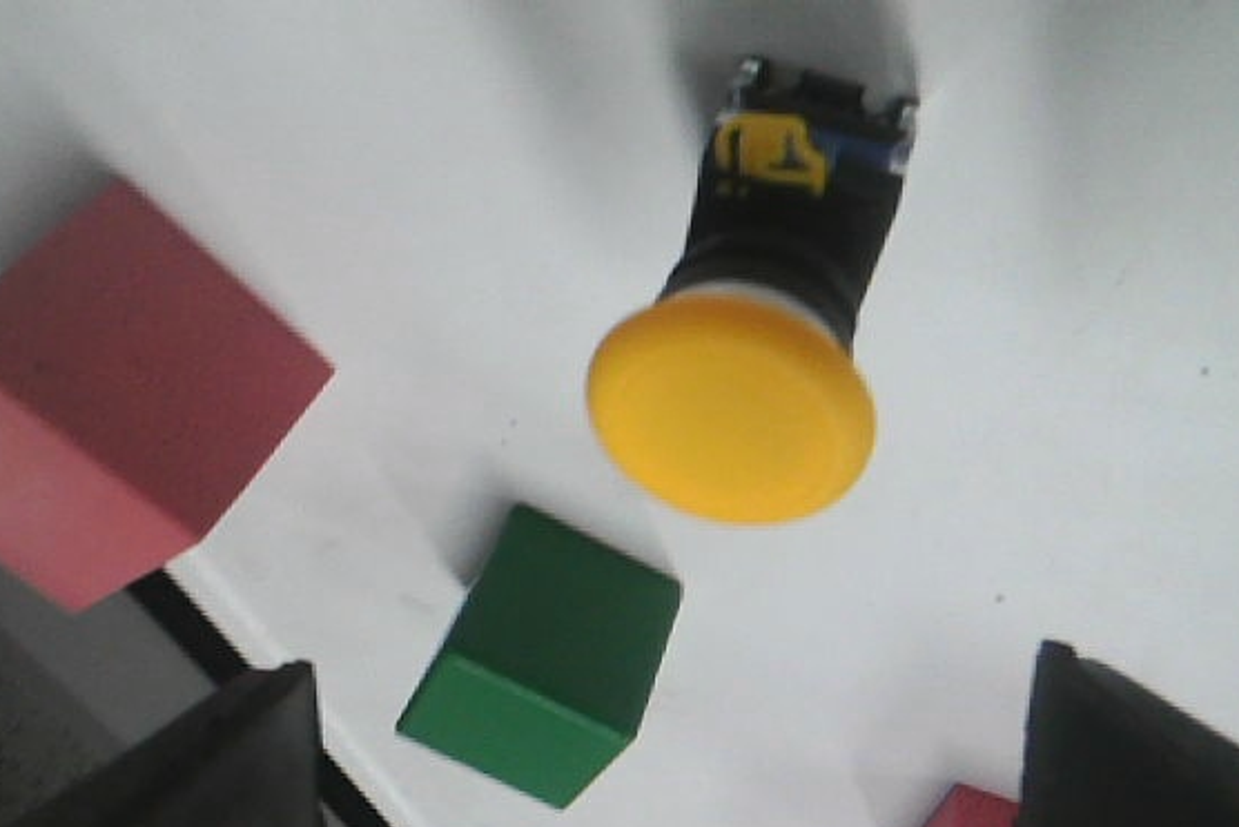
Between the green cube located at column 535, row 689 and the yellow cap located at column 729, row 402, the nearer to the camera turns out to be the yellow cap.
